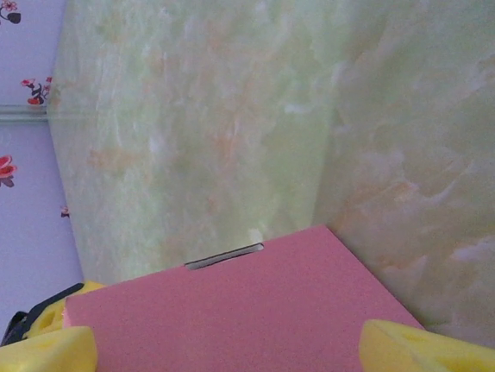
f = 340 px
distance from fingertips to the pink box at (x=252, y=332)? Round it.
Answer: 2 centimetres.
